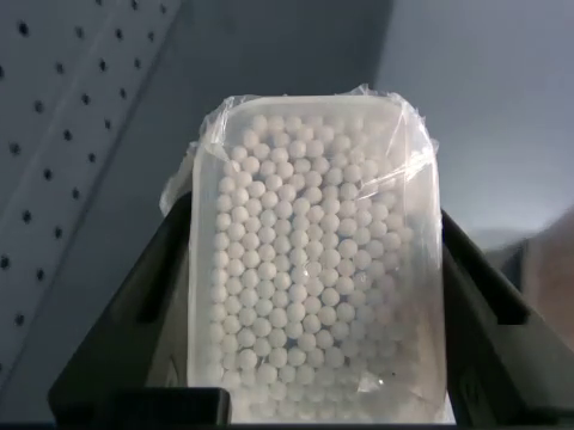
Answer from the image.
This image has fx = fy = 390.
Q: hey which is further back, the tub @ <313, 250> or the surface at <299, 66>
[1] the surface at <299, 66> [2] the tub @ <313, 250>
A: 1
Q: hey which is further back, the surface at <203, 262> or the surface at <567, 259>
[1] the surface at <203, 262> [2] the surface at <567, 259>
A: 2
Q: hey which is further back, the surface at <1, 206> or the surface at <502, 90>
[1] the surface at <1, 206> [2] the surface at <502, 90>
A: 2
Q: hey which is further back, the surface at <147, 219> or the surface at <340, 293>
[1] the surface at <340, 293> [2] the surface at <147, 219>
A: 2
Q: Kindly provide the distance between the tub @ <313, 250> and the surface at <147, 219>.
[1] 2 inches [2] 6 inches [3] 3 inches [4] 4 inches
A: 2
